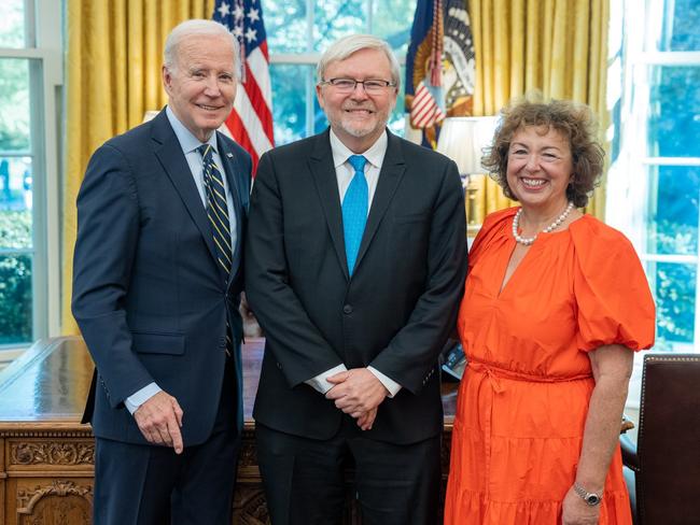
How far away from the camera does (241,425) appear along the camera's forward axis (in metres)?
2.03

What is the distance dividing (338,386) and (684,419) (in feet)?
3.07

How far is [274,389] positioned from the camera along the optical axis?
1.98m

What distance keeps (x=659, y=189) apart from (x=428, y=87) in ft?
4.51

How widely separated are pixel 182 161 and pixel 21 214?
9.77ft

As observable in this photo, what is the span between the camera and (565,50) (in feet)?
14.7

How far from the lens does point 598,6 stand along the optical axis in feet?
14.3

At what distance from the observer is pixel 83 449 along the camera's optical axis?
2.17m

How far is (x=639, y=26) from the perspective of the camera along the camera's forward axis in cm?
443

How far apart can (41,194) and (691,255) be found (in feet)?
11.6

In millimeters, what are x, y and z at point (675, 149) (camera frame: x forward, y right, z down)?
(4527, 1759, -613)

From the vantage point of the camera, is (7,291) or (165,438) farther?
(7,291)

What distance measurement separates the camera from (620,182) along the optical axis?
177 inches

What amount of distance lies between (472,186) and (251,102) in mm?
1275

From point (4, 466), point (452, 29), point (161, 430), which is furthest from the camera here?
point (452, 29)

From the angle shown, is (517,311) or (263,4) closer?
(517,311)

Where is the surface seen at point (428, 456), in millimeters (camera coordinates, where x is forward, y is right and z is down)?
(1954, 182, 453)

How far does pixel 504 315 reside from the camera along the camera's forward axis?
185cm

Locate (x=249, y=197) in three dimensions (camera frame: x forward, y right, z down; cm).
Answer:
(210, -25, -16)

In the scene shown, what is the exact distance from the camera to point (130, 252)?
71.0 inches

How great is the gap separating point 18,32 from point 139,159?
3.01m

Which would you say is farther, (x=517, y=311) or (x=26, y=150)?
(x=26, y=150)

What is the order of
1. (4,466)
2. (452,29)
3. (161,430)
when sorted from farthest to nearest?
(452,29) > (4,466) > (161,430)
